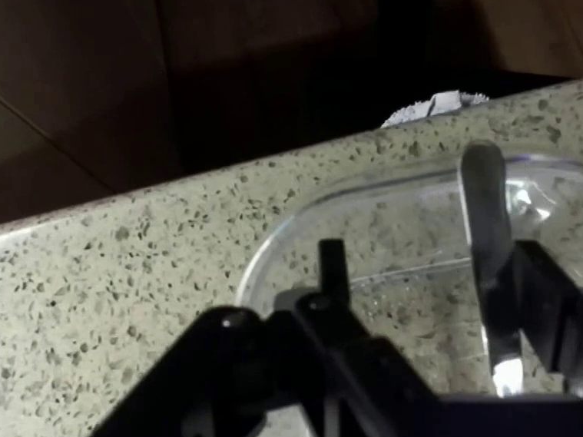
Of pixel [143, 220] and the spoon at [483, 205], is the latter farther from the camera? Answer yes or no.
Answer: no
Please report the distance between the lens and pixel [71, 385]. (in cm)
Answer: That's 22 cm.
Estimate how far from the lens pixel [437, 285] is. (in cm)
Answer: Close to 21 cm.
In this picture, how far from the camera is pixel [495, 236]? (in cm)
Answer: I'd say 16 cm.
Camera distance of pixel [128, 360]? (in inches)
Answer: Estimated at 9 in.
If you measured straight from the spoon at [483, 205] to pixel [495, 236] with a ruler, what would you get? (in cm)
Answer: approx 1 cm
